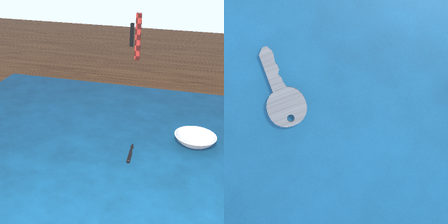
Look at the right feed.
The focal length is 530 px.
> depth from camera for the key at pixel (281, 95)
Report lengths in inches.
About 10.9 inches.
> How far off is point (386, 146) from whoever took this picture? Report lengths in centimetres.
Point (386, 146) sits about 28.9 centimetres away.
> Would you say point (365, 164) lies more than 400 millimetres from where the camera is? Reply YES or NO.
NO.
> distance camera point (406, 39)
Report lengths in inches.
Point (406, 39) sits about 11.1 inches away.
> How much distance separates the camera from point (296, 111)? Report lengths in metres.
Roughly 0.278 metres from the viewpoint.
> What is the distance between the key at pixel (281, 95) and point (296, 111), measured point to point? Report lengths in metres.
Looks like 0.011 metres.
